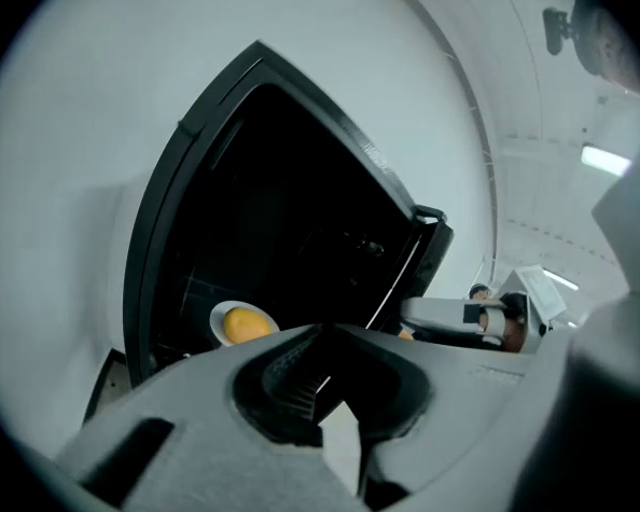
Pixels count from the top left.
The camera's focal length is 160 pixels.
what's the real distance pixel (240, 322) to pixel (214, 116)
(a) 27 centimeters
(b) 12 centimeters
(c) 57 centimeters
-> (a)
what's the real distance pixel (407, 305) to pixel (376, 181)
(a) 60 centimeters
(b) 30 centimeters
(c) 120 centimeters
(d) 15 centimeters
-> (d)
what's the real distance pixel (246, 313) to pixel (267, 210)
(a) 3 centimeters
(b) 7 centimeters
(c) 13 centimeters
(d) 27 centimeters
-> (d)
